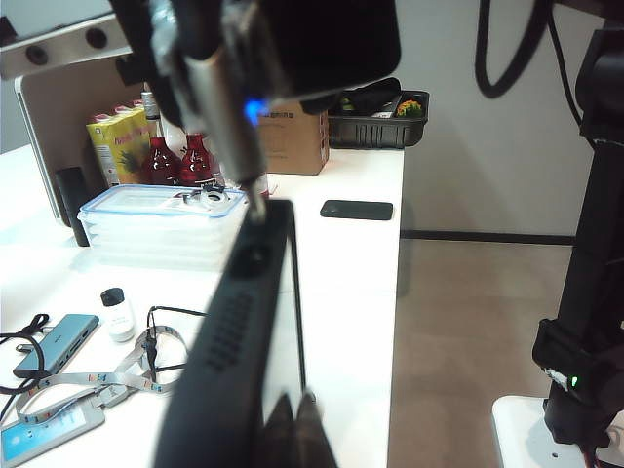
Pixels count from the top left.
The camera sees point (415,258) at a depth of 2.2 m.
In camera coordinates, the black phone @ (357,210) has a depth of 1.0 m.
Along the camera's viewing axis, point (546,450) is 0.5 m out.
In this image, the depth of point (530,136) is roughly 2.0 m.
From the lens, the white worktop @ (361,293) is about 0.7 m away.
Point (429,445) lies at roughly 1.3 m from the camera.
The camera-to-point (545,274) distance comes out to 2.0 m.
